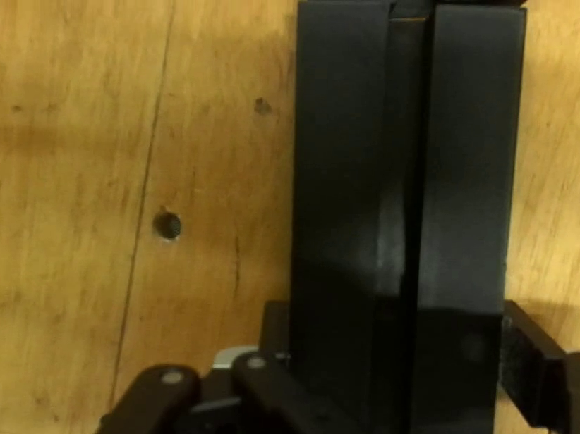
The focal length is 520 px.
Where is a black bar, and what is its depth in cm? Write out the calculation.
Location: (479, 32)
Edges: (422, 218), (508, 224)
Size in the image = √((508 − 422)² + (224 − 218)²) = 86 px
Physical size ≈ 2.5 cm
Depth = focal length × physical size ÷ size in the image = 520 × 2.5 ÷ 86 = 15.1 cm
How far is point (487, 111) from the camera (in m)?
0.144
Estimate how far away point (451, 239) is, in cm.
14.9
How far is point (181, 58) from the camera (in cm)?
16.2
